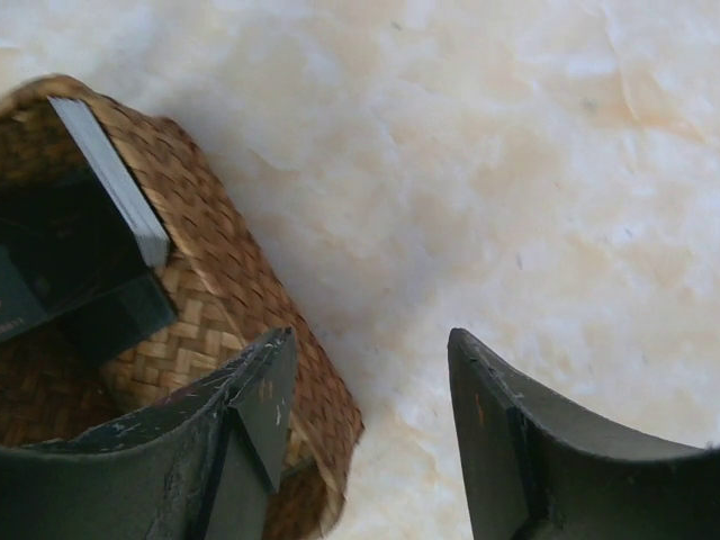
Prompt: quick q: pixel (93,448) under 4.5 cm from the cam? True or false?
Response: false

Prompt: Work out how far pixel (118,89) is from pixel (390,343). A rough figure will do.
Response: The distance is about 19 cm.

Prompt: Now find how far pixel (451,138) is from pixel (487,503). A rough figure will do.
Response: Somewhere around 18 cm.

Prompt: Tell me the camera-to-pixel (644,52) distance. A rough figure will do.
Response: 23 cm or so.

